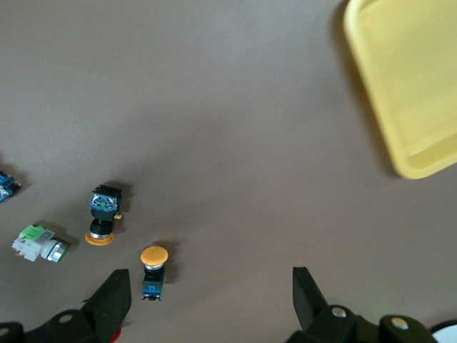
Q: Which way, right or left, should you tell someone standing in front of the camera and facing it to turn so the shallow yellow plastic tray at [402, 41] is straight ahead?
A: left
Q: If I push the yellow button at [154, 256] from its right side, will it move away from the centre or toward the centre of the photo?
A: away from the centre
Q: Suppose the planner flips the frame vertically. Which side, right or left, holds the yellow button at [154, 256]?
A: left
